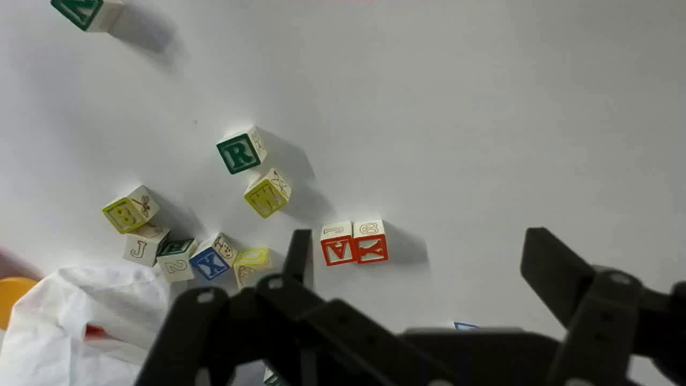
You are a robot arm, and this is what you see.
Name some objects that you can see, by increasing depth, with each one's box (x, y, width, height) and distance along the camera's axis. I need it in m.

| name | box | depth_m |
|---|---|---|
| alphabet block | [217, 126, 50, 48] | 0.341 |
| white plastic bag | [0, 265, 170, 121] | 0.357 |
| alphabet block | [244, 168, 48, 50] | 0.359 |
| alphabet block | [102, 185, 58, 49] | 0.360 |
| alphabet block | [123, 222, 47, 45] | 0.374 |
| alphabet block | [157, 239, 41, 44] | 0.379 |
| alphabet block | [190, 233, 46, 47] | 0.380 |
| alphabet block | [320, 221, 37, 45] | 0.382 |
| alphabet block | [353, 219, 36, 45] | 0.384 |
| alphabet block | [234, 248, 38, 40] | 0.395 |
| orange round object | [0, 277, 37, 53] | 0.410 |

